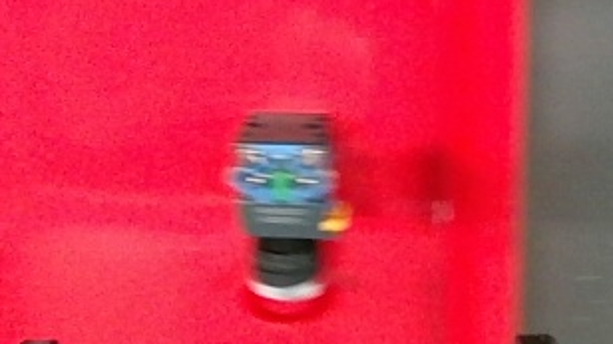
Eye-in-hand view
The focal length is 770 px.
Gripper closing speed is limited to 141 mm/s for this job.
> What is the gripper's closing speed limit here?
141 mm/s
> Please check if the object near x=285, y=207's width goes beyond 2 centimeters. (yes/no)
Yes.
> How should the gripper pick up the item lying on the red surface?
Gently, by the sides of its dark body
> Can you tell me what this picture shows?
A blurry view of a dark grey device with a blue and green part and a black-and-red end, lying on a bright red surface beside a grey area.
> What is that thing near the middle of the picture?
A small electrical-looking component, possibly a switch
